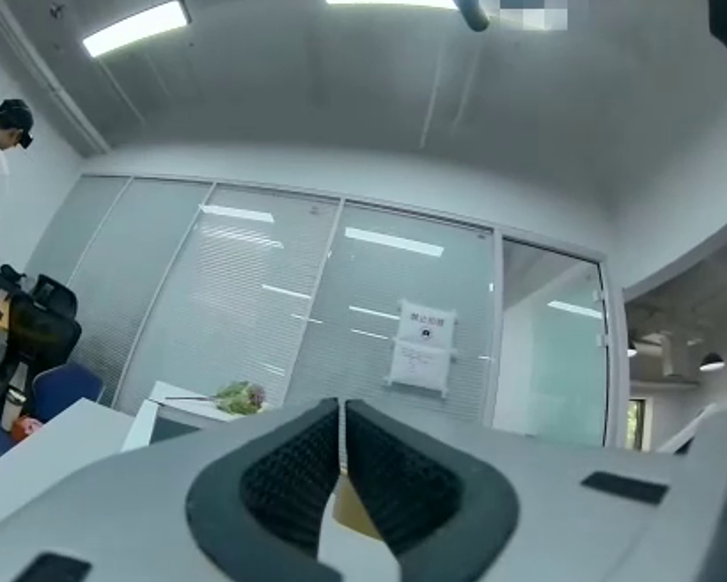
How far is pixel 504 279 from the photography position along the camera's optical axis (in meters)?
1.678

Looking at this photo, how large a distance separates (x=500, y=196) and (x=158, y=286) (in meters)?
2.530

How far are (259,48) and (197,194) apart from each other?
4.807ft

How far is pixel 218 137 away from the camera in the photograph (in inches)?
80.68

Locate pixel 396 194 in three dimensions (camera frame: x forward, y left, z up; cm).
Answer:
(177.7, -23.4, 66.7)

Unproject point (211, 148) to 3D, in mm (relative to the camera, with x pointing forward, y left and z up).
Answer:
(2004, 1374, 1291)

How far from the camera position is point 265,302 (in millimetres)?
1534

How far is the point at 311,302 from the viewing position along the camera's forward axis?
153.0cm

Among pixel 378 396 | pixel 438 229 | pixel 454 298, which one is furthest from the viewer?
pixel 438 229

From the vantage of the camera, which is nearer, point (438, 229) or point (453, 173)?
point (438, 229)

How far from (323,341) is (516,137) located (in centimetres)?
231.4

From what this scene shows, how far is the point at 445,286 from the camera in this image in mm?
1552

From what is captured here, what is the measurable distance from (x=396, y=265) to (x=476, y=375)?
2.510ft

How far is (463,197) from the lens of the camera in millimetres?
1766

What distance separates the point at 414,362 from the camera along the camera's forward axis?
1.404 meters

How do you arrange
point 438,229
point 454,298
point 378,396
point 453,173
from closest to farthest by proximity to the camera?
point 378,396
point 454,298
point 438,229
point 453,173

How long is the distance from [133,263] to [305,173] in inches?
60.10

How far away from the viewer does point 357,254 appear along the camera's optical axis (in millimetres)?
1626

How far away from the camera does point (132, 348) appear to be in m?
1.422

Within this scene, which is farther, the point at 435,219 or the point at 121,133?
the point at 121,133

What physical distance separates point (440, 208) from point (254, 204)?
1.323 metres

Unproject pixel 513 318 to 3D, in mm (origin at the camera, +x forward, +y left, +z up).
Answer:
(1608, -950, -186)
